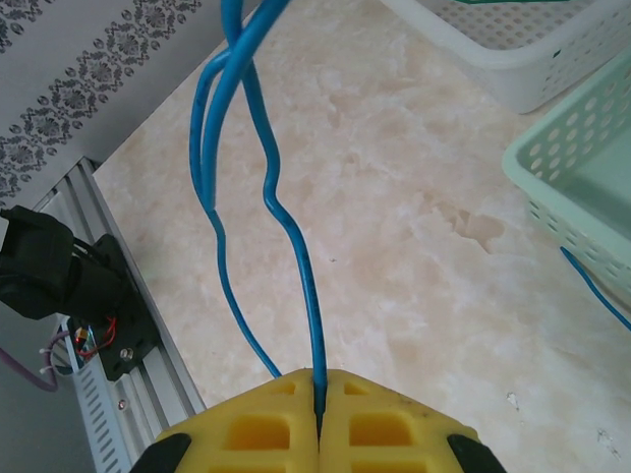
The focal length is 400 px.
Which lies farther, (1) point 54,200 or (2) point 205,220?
(1) point 54,200

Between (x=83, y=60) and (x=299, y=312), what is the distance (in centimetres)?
52.1

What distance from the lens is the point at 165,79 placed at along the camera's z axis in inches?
26.51

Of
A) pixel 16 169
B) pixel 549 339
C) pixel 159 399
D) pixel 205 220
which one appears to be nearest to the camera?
pixel 549 339

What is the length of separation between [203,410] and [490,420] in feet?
0.790

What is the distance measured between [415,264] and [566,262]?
10.7 cm

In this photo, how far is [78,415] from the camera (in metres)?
0.429

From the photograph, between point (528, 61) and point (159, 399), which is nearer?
point (528, 61)

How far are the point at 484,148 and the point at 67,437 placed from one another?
501 millimetres

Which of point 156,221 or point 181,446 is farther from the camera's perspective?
point 156,221

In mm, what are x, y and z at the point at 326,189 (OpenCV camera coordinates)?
(11, -47, 406)

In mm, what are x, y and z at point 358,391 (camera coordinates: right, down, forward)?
(9, 31, 80)

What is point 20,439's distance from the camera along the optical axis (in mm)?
386

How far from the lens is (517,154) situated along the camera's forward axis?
0.797 ft

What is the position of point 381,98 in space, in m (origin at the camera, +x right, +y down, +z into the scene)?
(0.070, -0.147, 0.426)

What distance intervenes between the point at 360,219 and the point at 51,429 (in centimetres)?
38.3

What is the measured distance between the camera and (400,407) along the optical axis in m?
0.072

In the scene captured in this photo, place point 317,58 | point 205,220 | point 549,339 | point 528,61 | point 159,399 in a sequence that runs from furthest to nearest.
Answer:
point 317,58 → point 205,220 → point 159,399 → point 549,339 → point 528,61

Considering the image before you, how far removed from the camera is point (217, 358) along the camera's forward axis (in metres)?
0.376

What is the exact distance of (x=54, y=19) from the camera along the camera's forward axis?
0.547m

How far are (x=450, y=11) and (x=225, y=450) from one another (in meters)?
0.483

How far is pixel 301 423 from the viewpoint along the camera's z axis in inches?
2.63

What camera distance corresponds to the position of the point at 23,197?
0.652 m
